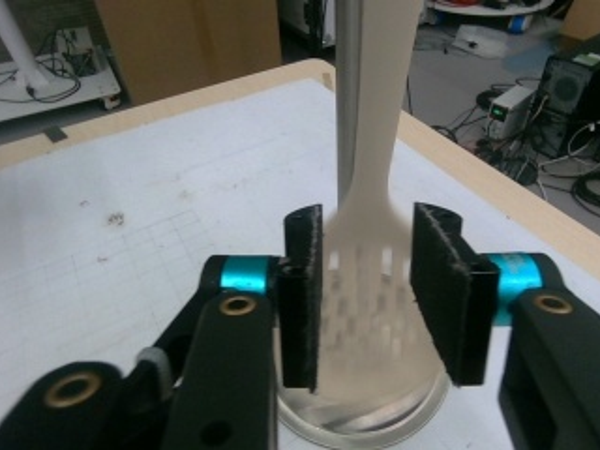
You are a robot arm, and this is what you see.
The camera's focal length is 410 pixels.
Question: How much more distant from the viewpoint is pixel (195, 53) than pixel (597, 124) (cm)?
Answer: about 56.0 centimeters

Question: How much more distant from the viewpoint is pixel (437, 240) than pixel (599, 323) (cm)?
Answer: about 2.9 centimeters

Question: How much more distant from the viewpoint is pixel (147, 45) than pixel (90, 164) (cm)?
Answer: about 129.9 centimeters

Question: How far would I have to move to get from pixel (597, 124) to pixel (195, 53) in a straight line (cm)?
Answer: about 165.5 centimeters

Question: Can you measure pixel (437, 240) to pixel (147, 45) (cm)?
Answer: about 201.2 centimeters

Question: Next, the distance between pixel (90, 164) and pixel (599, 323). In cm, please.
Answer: about 54.7 centimeters

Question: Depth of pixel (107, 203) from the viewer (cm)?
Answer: about 45.1 centimeters

